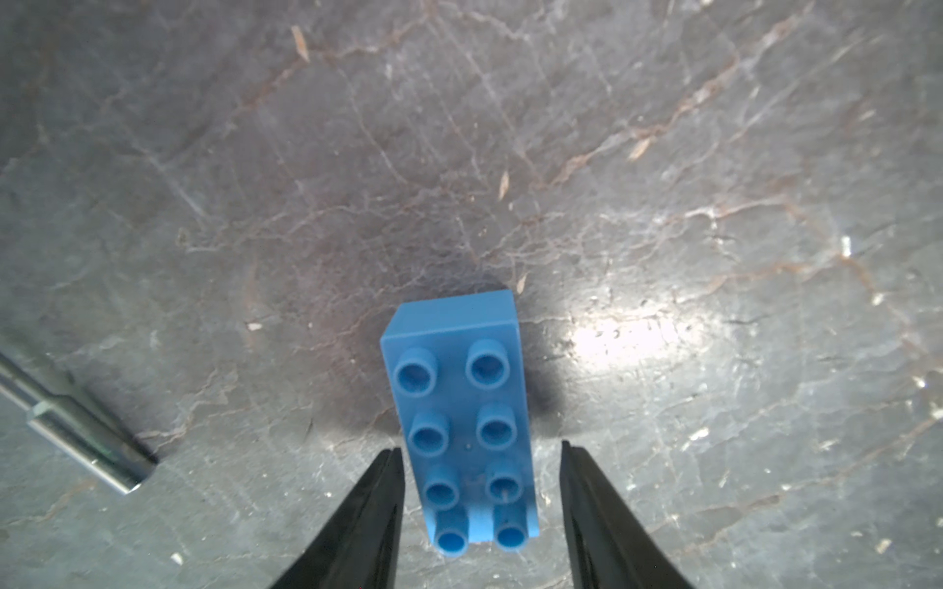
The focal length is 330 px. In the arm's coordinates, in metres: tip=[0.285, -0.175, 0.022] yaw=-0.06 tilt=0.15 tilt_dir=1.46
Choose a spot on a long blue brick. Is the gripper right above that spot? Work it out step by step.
Long blue brick: at (462, 423)
Spot straight below the gripper: (476, 473)
Offset right in the image ~ -0.003 m
Offset up in the image ~ 0.023 m
Image right, in the arm's axes = (cos(yaw), sin(yaw)) = (cos(-0.06), sin(-0.06)) = (0.998, -0.060)
Image up, in the arm's axes = (-sin(yaw), cos(yaw)) = (0.060, 0.998)
Move = offset right * image right + offset up * image up = -0.003 * (0.998, -0.060) + 0.023 * (0.060, 0.998) = (-0.002, 0.023) m
New position = tip + move = (0.285, -0.175) + (-0.002, 0.023) = (0.283, -0.152) m
Distance to move = sqrt((-0.002)**2 + 0.023**2) = 0.023 m
Lined up (within 0.02 m)? 0.023 >= 0.02, so no
